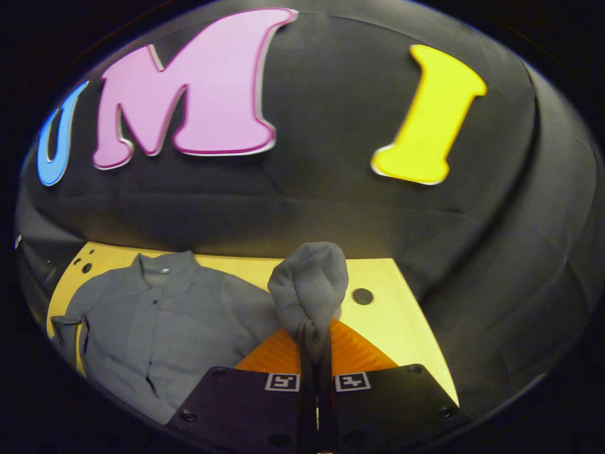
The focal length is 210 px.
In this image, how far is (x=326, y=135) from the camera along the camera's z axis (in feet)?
0.782

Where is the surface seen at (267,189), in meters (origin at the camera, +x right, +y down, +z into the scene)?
(-0.055, -0.066, 0.307)

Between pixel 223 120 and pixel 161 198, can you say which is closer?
pixel 223 120

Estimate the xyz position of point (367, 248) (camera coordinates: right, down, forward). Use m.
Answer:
(0.150, 0.057, 0.450)

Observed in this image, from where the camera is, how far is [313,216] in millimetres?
365

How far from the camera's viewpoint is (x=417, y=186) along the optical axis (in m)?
0.314

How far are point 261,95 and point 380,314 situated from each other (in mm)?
430

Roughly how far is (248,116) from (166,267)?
393 mm

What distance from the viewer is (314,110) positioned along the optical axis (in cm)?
20.9

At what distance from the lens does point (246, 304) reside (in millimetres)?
317

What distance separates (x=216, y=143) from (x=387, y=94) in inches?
9.24

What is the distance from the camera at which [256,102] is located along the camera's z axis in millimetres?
192

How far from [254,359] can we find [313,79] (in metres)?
0.289

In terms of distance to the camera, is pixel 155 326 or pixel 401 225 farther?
pixel 401 225

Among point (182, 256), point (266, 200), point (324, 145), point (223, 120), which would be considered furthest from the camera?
point (182, 256)

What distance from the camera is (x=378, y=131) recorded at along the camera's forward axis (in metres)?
0.233

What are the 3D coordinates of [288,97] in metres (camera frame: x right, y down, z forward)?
(-0.018, -0.173, 0.192)

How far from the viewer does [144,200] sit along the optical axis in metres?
0.292

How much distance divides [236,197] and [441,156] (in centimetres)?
34.9

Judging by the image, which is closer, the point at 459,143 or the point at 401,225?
the point at 459,143

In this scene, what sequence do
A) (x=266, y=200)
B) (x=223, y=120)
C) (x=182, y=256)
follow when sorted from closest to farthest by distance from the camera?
(x=223, y=120)
(x=266, y=200)
(x=182, y=256)

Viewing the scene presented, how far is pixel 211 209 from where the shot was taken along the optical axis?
1.086 feet

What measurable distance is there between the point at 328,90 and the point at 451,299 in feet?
2.045
